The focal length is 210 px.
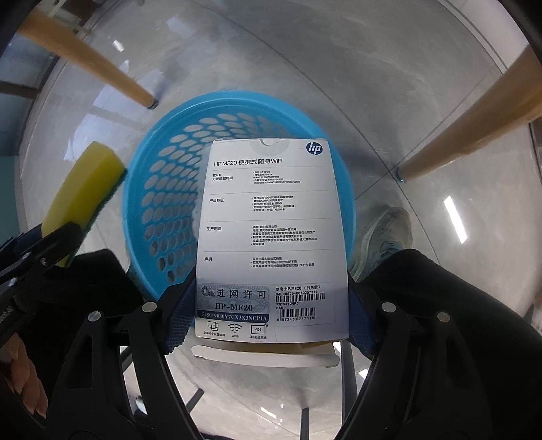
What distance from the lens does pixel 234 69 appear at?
431mm

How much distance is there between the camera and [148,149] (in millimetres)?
209

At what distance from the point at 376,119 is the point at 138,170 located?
467 millimetres

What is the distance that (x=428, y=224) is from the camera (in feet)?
1.289

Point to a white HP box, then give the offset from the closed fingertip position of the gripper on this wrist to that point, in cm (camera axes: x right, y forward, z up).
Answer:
[271,230], offset (0.0, -3.0, 2.9)

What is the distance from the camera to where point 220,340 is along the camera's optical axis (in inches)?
3.38

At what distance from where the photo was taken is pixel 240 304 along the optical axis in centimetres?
9.0

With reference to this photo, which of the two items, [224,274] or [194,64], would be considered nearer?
[224,274]

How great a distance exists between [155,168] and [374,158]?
1.364ft

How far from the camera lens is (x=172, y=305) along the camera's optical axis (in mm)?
73

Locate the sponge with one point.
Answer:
[81, 193]

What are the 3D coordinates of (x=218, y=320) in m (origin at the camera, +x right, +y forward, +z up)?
(-0.024, 0.088, -0.049)

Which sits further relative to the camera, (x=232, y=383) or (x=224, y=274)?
(x=232, y=383)

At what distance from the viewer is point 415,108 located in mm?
369

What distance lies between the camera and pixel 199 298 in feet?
0.299

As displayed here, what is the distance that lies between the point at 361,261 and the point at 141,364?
1.347ft

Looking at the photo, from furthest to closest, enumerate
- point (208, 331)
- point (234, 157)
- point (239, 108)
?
1. point (239, 108)
2. point (234, 157)
3. point (208, 331)

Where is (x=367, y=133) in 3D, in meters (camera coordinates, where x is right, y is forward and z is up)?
(0.216, 0.399, 0.181)

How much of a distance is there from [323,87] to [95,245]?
887mm
